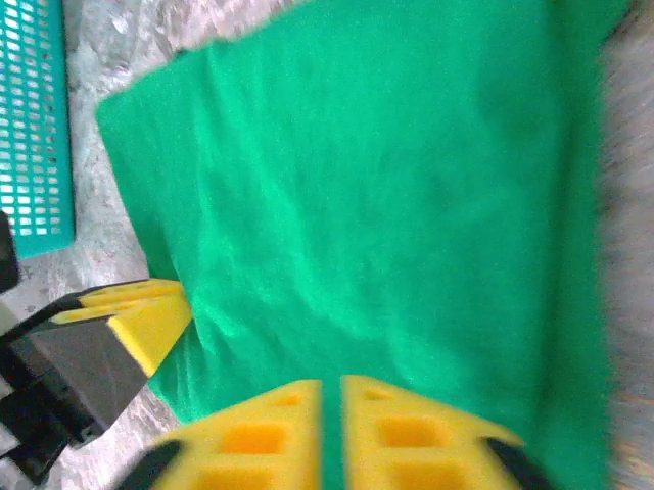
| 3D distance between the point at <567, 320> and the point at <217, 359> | 6.0 inches |
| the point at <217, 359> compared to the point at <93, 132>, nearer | the point at <217, 359> |
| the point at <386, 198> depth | 5.3 inches |
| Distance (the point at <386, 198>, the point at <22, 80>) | 17.2 inches |
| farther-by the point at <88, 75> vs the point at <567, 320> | 10.8 inches |
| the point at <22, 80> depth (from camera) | 15.4 inches |
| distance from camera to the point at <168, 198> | 8.5 inches |
